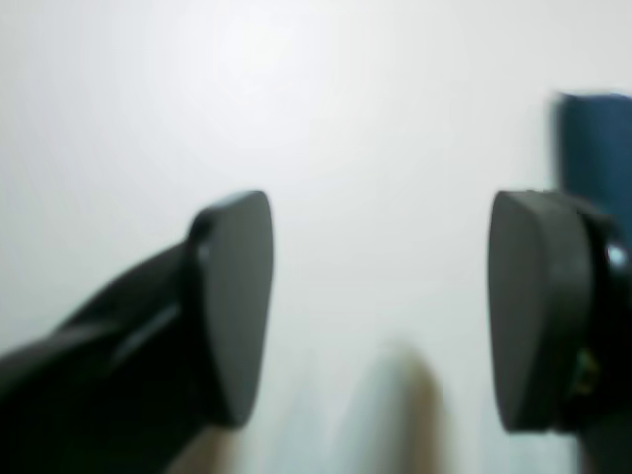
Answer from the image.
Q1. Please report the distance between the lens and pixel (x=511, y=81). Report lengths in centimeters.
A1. I'd estimate 18.0cm.

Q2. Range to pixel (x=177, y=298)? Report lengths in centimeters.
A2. Its depth is about 8.4cm.

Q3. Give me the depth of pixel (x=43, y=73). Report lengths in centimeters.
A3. Its depth is about 15.7cm.

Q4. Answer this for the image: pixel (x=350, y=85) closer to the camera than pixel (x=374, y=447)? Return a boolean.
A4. false

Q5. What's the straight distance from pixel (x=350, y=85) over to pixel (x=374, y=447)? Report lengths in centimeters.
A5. They're about 10.3cm apart.

